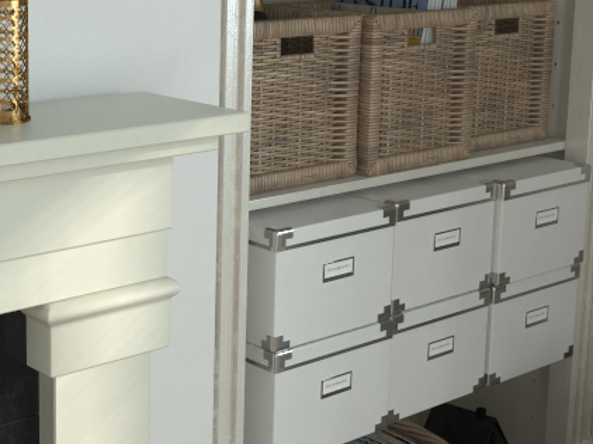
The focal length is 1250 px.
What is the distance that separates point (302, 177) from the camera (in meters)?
2.03

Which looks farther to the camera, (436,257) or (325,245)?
(436,257)

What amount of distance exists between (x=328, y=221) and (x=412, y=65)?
0.37 metres

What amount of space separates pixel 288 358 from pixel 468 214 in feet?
1.54

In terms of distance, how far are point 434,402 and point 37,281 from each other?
101cm

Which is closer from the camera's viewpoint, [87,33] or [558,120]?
[87,33]

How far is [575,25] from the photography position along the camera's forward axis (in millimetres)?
2430

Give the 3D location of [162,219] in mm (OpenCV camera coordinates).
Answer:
(-162, -2, 1508)

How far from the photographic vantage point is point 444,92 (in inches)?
87.8

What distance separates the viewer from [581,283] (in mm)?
2529

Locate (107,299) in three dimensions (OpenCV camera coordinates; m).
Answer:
(-0.22, 0.09, 1.47)

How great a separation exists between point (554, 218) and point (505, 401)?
0.52 meters

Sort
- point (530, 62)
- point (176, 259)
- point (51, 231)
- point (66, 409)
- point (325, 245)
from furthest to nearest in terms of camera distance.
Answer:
point (530, 62) → point (325, 245) → point (176, 259) → point (66, 409) → point (51, 231)

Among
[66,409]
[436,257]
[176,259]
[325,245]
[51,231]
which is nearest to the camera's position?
[51,231]

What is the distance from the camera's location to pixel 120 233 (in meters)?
1.47

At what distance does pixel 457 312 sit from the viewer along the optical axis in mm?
2226

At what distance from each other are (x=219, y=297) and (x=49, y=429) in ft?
1.38

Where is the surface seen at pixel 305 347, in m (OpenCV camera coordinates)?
(0.01, 0.19, 1.95)

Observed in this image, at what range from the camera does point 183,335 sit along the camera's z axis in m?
1.81

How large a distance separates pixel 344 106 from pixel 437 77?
0.24 meters

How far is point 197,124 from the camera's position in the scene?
4.72 feet

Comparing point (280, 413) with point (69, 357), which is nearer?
point (69, 357)

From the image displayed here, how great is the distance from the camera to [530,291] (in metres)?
2.37
